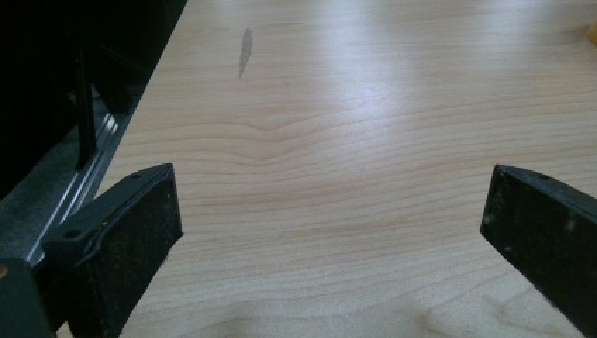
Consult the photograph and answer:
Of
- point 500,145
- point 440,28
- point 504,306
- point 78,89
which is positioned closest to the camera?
point 504,306

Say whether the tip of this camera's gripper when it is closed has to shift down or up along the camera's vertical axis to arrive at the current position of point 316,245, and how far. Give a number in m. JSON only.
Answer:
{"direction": "down", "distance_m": 0.035}

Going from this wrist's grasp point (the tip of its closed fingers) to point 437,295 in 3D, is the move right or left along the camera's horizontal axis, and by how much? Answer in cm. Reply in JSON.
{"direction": "right", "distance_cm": 4.8}

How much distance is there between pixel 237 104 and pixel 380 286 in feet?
0.525

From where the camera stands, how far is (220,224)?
6.23 inches

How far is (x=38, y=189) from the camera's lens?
82.4 cm

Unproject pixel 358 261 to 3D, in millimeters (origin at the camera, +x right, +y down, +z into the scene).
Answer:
(27, 42, 141)

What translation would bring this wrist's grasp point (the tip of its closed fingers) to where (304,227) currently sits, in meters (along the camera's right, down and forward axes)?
(-0.007, 0.027, 0.043)

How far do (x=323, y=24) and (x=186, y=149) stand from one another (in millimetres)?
208

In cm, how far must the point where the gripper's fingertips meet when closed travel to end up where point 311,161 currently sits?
7.4

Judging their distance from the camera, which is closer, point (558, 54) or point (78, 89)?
point (558, 54)

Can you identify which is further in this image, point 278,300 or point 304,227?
point 304,227

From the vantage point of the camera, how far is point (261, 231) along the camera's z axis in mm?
154

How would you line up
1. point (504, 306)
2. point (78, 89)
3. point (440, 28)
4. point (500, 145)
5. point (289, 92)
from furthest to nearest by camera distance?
point (78, 89) > point (440, 28) > point (289, 92) > point (500, 145) > point (504, 306)

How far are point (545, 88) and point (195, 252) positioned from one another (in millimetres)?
264

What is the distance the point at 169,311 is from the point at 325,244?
7.5 centimetres

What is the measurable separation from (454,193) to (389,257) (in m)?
0.055

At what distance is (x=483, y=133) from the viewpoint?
7.66 inches

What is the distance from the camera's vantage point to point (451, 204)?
0.159 meters

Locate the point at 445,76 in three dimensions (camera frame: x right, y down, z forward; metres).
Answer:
(0.116, -0.073, 0.240)

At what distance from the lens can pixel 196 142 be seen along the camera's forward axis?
0.201 metres

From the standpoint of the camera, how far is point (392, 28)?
0.304m

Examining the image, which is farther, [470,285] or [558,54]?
[558,54]

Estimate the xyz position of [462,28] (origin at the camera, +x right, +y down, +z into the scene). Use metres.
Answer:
(0.161, -0.138, 0.298)

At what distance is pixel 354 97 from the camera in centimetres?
22.7

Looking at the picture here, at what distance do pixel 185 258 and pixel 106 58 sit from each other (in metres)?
0.957

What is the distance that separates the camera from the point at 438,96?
0.224 meters
